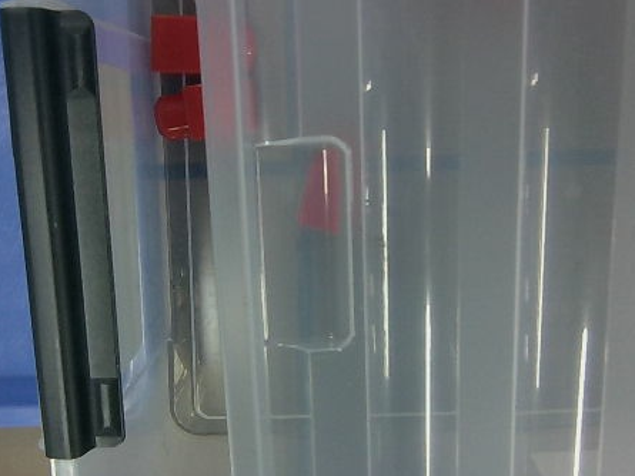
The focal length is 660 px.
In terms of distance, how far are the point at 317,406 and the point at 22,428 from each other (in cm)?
20.4

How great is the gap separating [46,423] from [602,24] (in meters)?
0.39

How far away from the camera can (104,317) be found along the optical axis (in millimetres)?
259

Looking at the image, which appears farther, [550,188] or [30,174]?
[550,188]

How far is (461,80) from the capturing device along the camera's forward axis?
0.42 metres

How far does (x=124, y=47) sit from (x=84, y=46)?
99 millimetres

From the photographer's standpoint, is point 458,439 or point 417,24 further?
point 458,439

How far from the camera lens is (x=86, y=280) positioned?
25.4cm

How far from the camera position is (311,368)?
1.468ft

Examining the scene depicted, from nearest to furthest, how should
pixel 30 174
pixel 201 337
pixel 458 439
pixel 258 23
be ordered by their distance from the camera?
pixel 30 174 < pixel 258 23 < pixel 201 337 < pixel 458 439

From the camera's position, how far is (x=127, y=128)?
1.113 feet

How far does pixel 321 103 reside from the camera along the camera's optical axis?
1.375 feet

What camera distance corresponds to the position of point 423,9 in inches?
16.32

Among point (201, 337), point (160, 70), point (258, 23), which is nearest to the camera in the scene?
point (160, 70)

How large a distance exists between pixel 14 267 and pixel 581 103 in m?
0.38

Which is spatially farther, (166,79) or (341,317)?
(341,317)

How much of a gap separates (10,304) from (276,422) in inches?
7.68

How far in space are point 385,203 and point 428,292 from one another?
0.221ft

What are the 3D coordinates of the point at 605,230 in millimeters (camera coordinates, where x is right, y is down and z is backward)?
(188, -5, -449)

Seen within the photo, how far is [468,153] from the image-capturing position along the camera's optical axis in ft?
1.42

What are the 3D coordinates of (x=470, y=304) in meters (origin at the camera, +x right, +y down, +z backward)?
(0.102, 0.045, -0.450)

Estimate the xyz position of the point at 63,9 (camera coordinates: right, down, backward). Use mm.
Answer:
(-97, -87, -249)

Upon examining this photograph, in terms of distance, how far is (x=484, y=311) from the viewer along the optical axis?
17.80 inches
